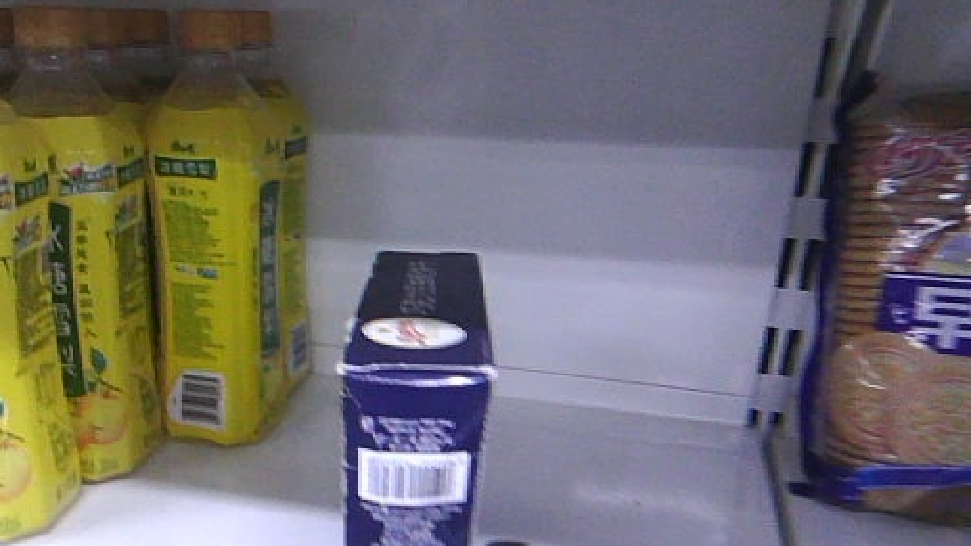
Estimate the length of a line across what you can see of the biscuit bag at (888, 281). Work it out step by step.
Real size ≈ 18.1 cm
Opposite edges: (888, 102), (888, 510)
Apparent size = 510 - 102 = 408 px
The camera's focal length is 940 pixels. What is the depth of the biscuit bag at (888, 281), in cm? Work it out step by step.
Depth = focal length · real size / apparent size = 940 · 18.1 / 408 = 41.7 cm
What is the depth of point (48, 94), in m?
0.409
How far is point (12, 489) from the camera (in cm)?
39.3
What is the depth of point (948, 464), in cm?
41.1
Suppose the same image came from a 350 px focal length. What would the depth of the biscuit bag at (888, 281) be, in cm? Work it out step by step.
Depth = focal length · real size / apparent size = 350 · 18.1 / 408 = 15.5 cm
